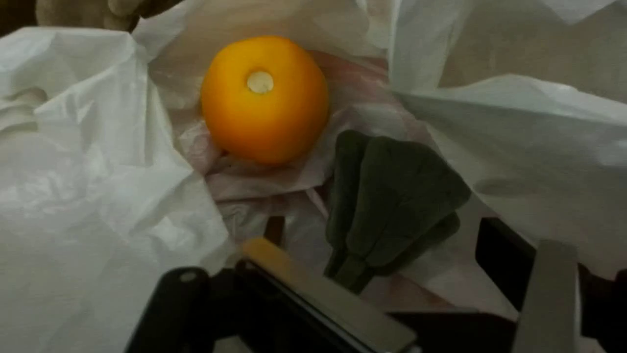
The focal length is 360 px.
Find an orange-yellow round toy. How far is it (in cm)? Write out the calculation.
Location: (264, 92)
Opposite edges: (201, 100), (328, 100)
Span in the image = 328 - 201 = 127 px
Physical span ≈ 7.3 cm
Distance = focal length × physical span / span in the image = 360 × 7.3 / 127 = 20.7 cm
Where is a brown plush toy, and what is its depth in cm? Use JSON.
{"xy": [64, 16], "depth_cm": 19.2}
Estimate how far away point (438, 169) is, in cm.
21.3
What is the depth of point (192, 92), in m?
0.226
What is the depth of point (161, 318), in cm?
8.6
